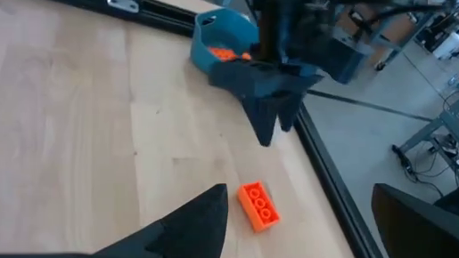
The orange block at (258, 205) is the target; the vertical direction the teal bin at (224, 29) needs to travel in the image is down.
the teal bin at (224, 29) is the destination; in depth from the camera, the orange block at (258, 205) goes farther
